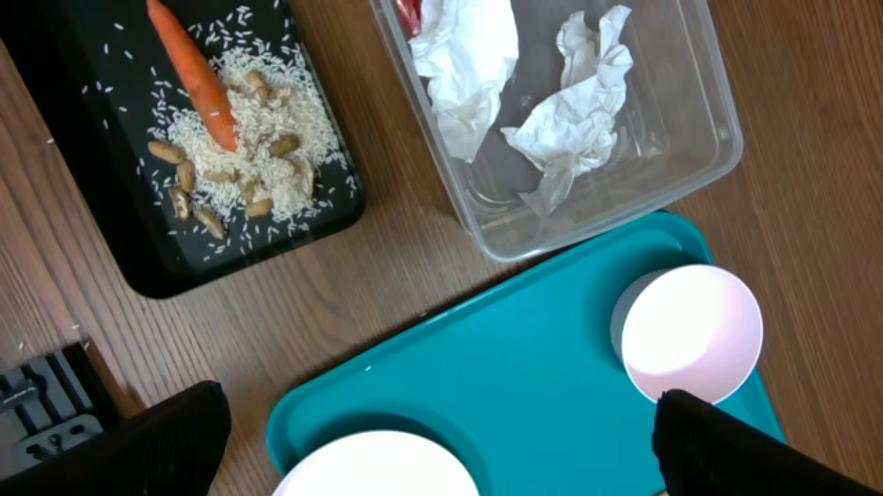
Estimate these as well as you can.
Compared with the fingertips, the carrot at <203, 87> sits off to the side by 17 cm left.
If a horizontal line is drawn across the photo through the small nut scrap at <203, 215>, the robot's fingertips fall below it.
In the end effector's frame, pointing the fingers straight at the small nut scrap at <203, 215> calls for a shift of 19 cm left and 6 cm down.
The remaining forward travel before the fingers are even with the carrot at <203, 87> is 27 cm.
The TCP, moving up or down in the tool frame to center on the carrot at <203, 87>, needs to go 4 cm up.
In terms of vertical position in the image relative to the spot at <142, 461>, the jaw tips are further up.
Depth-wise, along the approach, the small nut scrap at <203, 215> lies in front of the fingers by 26 cm.
